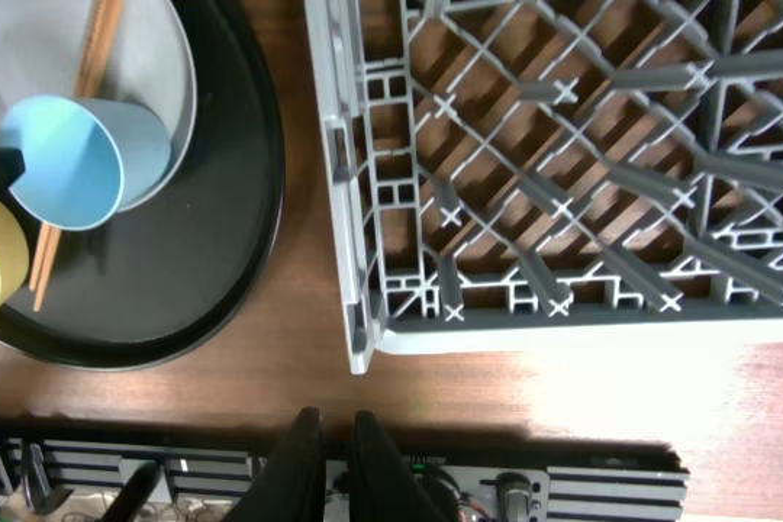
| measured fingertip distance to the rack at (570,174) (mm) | 274 |
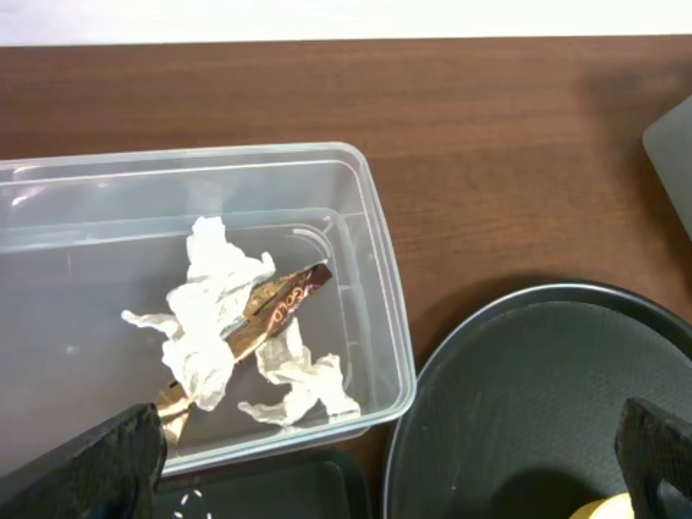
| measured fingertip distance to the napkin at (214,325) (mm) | 261 |
